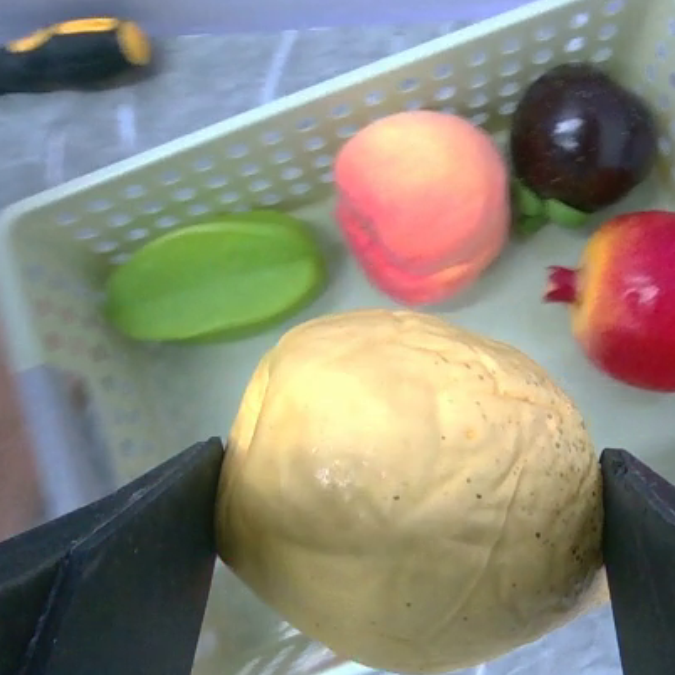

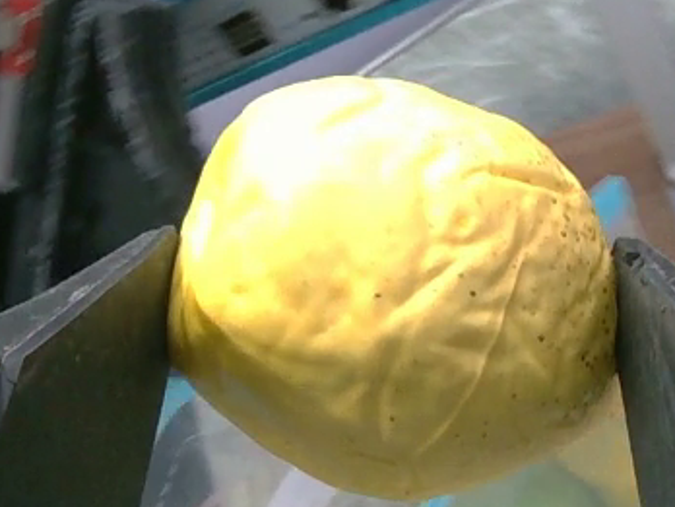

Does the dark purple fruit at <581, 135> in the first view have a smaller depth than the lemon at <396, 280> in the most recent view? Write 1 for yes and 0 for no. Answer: 0
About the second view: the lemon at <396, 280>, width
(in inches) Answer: 2.8 inches
